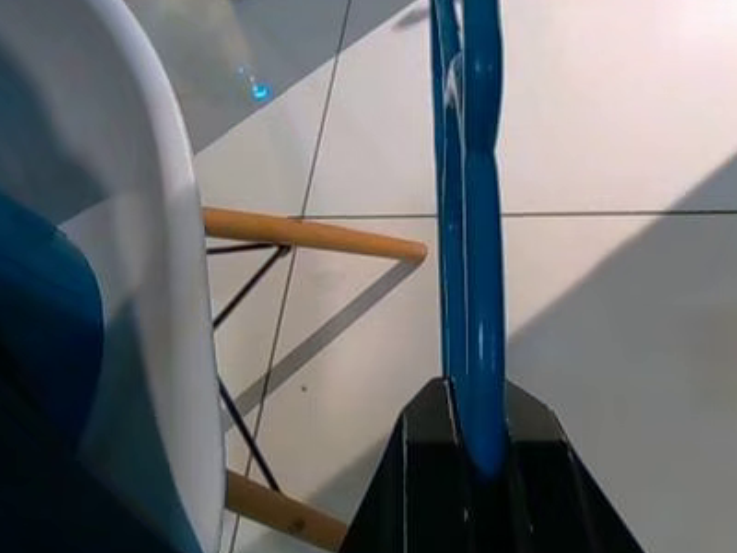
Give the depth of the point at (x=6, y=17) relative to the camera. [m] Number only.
0.389
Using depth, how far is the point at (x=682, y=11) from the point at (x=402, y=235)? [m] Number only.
0.395
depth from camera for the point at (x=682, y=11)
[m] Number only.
0.820
